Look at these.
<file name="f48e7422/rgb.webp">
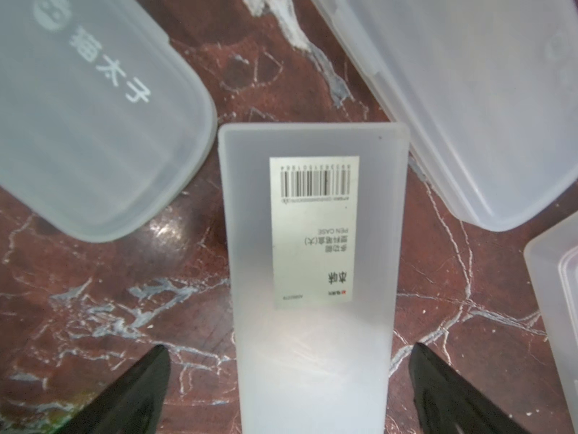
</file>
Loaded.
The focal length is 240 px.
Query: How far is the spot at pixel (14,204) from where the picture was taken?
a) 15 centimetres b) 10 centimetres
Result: b
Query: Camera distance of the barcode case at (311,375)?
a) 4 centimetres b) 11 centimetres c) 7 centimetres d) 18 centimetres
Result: b
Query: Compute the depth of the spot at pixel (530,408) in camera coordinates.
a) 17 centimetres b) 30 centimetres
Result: a
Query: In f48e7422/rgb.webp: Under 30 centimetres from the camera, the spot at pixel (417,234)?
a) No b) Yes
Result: b
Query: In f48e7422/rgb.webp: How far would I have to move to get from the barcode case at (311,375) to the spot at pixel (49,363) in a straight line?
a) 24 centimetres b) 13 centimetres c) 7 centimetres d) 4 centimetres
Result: b
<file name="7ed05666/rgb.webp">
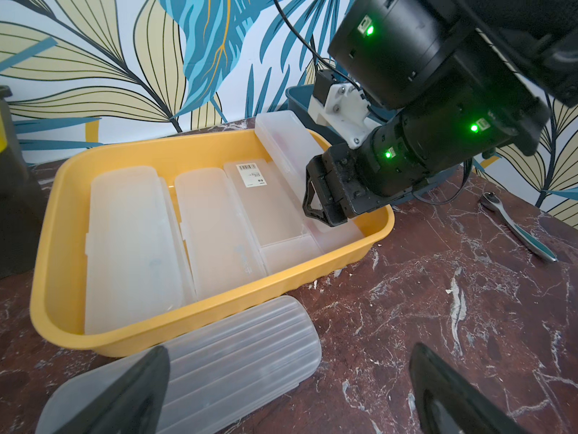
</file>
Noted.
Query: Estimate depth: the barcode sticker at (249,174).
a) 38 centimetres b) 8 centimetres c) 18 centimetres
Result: a
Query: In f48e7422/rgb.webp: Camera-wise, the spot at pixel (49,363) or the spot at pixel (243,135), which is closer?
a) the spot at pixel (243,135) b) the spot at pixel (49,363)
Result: a
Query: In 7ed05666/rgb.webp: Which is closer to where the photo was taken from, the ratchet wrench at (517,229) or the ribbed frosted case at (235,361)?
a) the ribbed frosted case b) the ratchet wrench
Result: a
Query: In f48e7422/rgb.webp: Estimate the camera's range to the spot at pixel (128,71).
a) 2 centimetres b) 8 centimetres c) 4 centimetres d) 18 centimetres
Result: b
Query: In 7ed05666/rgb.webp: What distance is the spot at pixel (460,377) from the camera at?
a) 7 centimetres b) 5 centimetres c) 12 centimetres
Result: a
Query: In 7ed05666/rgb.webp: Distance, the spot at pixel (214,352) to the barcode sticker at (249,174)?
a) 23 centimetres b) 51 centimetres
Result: a
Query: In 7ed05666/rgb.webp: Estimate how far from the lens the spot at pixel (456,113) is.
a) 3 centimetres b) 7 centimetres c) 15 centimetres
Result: c
